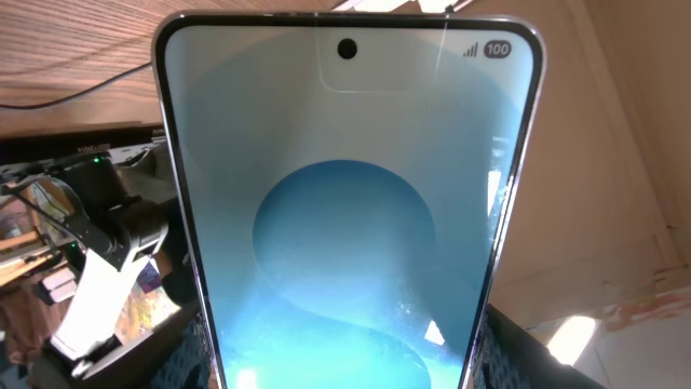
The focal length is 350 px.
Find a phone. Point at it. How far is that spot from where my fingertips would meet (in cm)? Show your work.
Where the fingertips would meet: at (342, 319), depth ≈ 9.5 cm
Phone: at (349, 117), depth ≈ 6.7 cm
Forward = object depth − fingertip depth = 6.7 − 9.5 = -2.8 cm
Right of the fingertips ≈ 0.2 cm
Down from the fingertips ≈ -4.9 cm
Total distance = √(forward² + right² + down²) = √((-2.8)² + 0.2² + (-4.9)²) = 5.6 cm
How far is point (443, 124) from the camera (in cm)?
6.7
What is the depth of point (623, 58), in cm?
66.9
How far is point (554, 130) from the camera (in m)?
0.770
